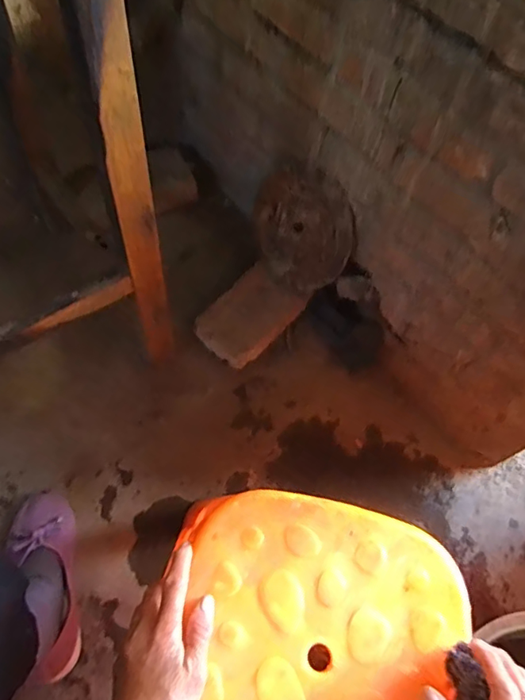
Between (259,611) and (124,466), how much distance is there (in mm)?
393

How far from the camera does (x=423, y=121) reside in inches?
22.16

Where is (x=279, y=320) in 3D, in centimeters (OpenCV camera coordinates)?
(2.8, -4.9, 83.5)

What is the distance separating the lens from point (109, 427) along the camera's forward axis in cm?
78.2

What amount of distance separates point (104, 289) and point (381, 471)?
484mm

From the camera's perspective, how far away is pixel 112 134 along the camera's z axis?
0.457m

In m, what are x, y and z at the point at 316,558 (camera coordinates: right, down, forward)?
(0.047, 0.181, 0.442)

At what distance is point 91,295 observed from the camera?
2.020 ft

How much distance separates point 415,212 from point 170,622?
52.9 centimetres

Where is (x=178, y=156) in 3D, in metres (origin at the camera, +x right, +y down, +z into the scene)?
(-0.160, -0.366, 0.966)

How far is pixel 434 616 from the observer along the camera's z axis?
1.400 ft

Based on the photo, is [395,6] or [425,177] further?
[425,177]

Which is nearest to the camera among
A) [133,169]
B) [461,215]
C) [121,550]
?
[133,169]

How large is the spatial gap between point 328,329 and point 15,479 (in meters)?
0.533

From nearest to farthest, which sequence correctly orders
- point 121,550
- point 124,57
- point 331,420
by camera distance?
point 124,57
point 121,550
point 331,420

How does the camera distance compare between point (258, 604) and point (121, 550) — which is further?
point (121, 550)

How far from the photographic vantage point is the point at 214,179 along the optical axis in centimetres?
97.6

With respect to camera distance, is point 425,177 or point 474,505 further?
point 474,505

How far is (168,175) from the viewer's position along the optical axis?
96.8 centimetres

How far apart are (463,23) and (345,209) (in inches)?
11.33

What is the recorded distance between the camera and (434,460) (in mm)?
786

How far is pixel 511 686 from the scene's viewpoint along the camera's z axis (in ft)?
1.149

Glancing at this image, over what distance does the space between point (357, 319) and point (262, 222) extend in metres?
0.226
